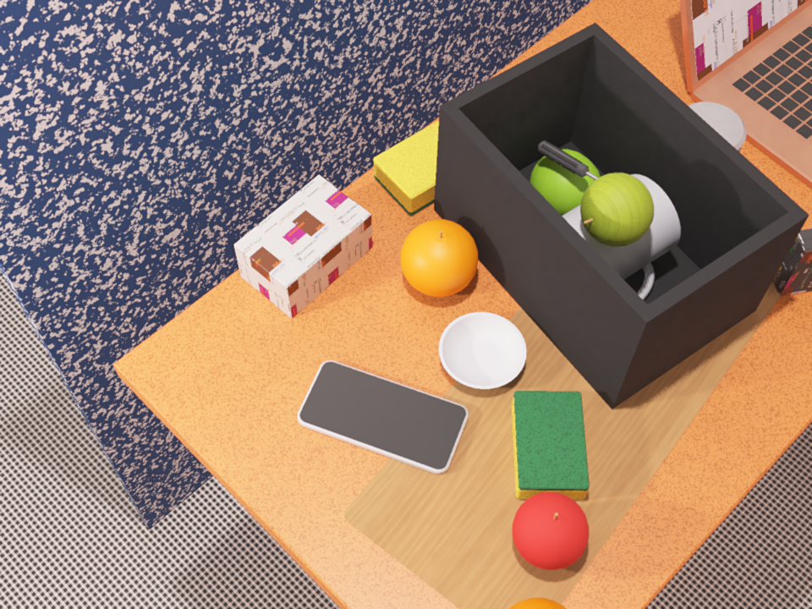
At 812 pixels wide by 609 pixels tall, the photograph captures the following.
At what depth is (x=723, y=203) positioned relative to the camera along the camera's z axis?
1.06 m

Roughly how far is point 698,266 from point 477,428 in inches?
12.16

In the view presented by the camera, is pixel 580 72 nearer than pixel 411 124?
Yes

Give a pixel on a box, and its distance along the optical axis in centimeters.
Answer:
(304, 245), 108.9 centimeters

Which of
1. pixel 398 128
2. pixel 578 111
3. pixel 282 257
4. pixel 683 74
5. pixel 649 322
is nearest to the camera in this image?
pixel 649 322

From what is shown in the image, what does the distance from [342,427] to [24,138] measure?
1.414 feet

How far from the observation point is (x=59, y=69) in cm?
105.0

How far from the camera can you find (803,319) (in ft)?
3.68

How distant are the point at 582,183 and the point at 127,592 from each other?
1.14 m

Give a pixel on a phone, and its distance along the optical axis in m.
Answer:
[383,416], 1.049 m

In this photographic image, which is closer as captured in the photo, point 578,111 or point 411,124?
point 578,111

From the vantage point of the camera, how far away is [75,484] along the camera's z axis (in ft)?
6.32

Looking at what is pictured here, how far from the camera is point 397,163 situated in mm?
1180

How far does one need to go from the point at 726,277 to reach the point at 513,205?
0.21 m

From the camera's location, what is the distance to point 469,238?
1.09 m

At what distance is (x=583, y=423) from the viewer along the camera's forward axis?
3.361 feet

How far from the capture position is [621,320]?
0.96 metres

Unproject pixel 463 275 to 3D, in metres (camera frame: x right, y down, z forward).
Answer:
(0.058, -0.030, 1.085)

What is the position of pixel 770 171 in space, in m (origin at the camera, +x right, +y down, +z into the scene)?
(0.416, -0.152, 1.225)
